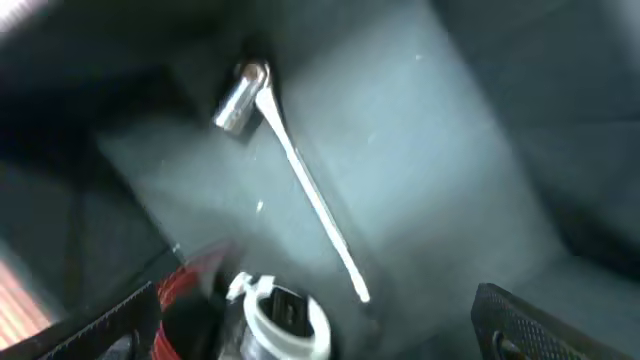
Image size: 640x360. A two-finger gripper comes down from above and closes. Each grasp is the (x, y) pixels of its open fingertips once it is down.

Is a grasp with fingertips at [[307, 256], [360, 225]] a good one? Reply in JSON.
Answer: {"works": false, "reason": "slips"}

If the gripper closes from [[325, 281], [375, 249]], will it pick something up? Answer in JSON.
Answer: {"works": true}

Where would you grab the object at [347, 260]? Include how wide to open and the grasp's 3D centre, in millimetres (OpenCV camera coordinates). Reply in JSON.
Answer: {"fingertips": [[327, 274], [372, 253]], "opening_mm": 27, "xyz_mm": [18, 46, 176]}

